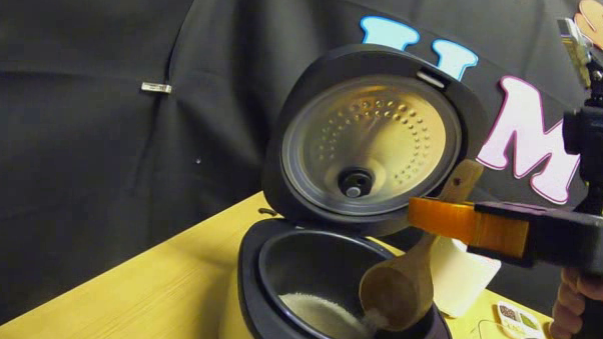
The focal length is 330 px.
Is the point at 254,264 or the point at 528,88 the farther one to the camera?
the point at 528,88

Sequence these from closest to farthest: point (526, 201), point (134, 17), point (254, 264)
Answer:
point (254, 264) < point (134, 17) < point (526, 201)

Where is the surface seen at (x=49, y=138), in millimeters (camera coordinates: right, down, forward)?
(-565, -108, 562)

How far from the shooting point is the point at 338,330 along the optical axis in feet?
1.134

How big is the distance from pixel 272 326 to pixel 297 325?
0.019 meters

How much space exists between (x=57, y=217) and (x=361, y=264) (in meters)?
0.742

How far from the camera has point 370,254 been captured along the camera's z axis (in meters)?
0.389

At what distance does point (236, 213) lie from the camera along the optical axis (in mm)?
705

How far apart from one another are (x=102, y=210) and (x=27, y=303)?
391mm

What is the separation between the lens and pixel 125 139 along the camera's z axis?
80.0 centimetres

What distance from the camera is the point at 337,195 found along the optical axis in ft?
1.272

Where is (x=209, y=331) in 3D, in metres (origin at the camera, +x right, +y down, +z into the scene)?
(-0.113, 0.225, 0.336)

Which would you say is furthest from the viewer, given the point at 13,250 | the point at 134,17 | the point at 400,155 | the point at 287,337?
the point at 134,17

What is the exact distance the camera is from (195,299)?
38.7cm

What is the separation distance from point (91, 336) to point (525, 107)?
1.071 m

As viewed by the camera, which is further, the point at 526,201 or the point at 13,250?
the point at 526,201

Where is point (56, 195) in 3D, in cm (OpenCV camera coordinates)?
(-60.2, 4.7, 62.1)

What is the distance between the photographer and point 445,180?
1.220 feet

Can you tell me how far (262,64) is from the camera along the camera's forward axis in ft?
2.897

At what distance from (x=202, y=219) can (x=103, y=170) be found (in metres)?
0.372

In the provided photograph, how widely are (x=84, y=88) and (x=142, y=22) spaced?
254mm

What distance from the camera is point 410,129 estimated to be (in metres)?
0.335

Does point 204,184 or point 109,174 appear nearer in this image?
point 109,174
